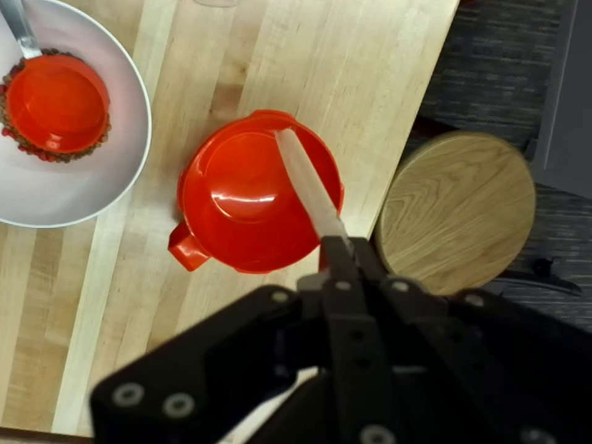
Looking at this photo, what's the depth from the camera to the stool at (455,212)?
Around 884mm

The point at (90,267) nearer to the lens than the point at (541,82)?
Yes

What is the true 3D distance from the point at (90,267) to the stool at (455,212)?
Around 674mm

